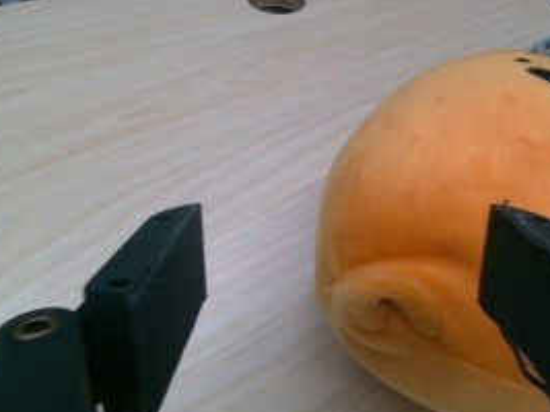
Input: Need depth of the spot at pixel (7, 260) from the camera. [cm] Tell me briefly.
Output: Approximately 21.3 centimetres.
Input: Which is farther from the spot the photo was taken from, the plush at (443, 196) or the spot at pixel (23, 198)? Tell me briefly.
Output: The spot at pixel (23, 198), by depth.
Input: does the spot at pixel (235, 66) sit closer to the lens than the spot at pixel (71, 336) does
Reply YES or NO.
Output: NO.
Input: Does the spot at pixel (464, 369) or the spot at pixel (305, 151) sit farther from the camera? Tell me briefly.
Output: The spot at pixel (305, 151) is further.
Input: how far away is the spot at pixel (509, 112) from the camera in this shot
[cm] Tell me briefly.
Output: Roughly 13.2 centimetres.
